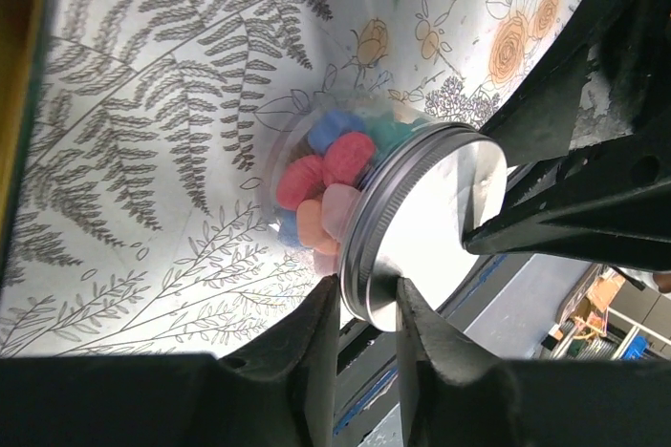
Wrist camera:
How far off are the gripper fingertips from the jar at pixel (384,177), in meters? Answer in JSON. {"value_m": 0.041}
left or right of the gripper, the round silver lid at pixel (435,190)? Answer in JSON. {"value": "right"}
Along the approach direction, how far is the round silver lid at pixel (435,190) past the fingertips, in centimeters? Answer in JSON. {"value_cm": 1.7}
